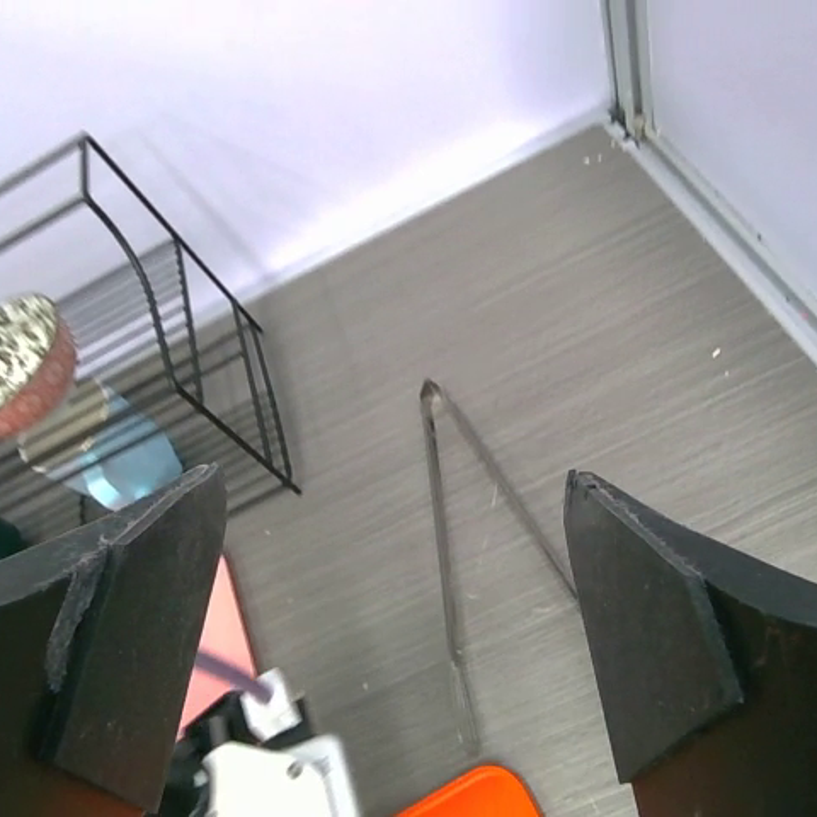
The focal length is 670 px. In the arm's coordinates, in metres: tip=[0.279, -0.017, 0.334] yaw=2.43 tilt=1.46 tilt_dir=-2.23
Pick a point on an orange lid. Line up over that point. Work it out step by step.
Orange lid: pixel (485, 792)
Going straight down, the gripper lands at: (591, 708)
Gap right in the image ≈ -0.068 m
Gap up in the image ≈ -0.044 m
Image right, in the arm's axes = (cos(yaw), sin(yaw)) = (cos(2.43), sin(2.43)) = (-0.757, 0.653)
Image up, in the arm's axes = (-sin(yaw), cos(yaw)) = (-0.653, -0.757)
Move = gap right × image right + gap up × image up = -0.068 × (-0.757, 0.653) + (-0.044) × (-0.653, -0.757) = (0.080, -0.011) m
Target = tip + move = (0.279, -0.017) + (0.080, -0.011) = (0.359, -0.028) m
Length of the move = √(0.080² + (-0.011)²) = 0.081 m
Lined up before moving (within 0.02 m)? 0.081 ≥ 0.02, so no
